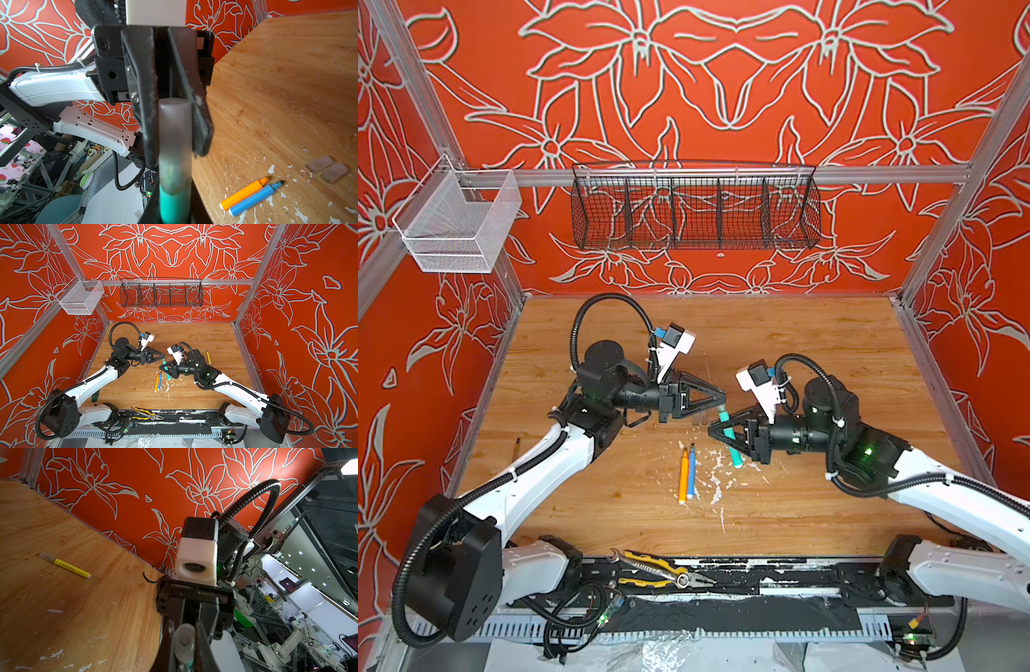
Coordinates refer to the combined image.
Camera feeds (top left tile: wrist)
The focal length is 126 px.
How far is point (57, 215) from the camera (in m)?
0.92
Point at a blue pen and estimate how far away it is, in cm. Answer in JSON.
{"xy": [253, 198], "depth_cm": 25.3}
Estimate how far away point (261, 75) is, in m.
0.43
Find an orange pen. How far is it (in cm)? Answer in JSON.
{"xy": [243, 191], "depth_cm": 26.8}
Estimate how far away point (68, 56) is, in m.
0.52
